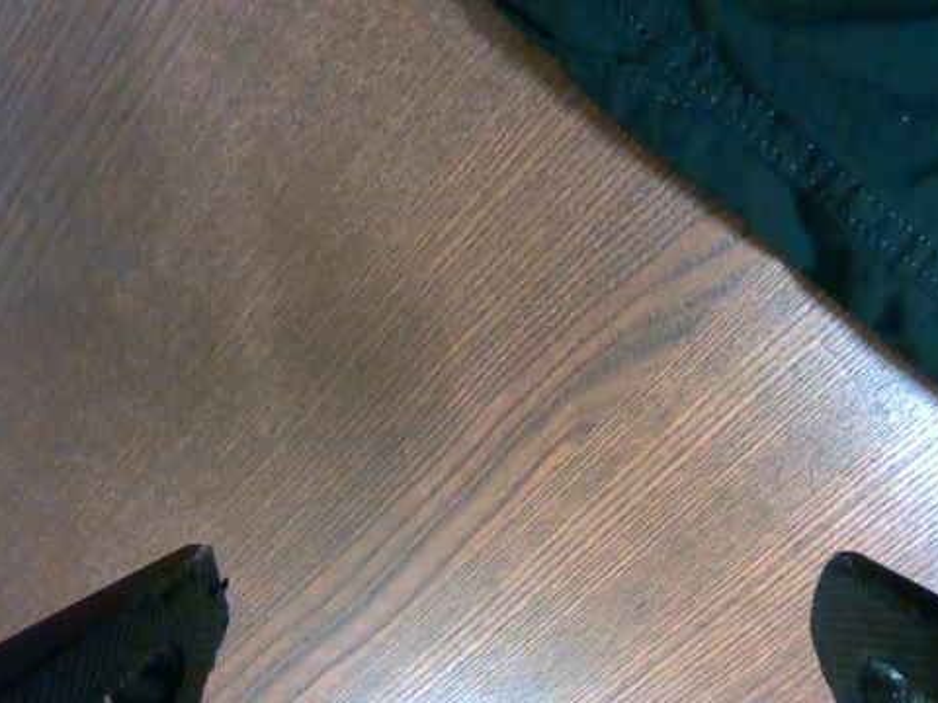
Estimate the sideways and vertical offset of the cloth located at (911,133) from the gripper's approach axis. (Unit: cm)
10.7 cm right; 5.3 cm up.

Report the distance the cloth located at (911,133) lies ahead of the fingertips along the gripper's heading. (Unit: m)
0.109 m.

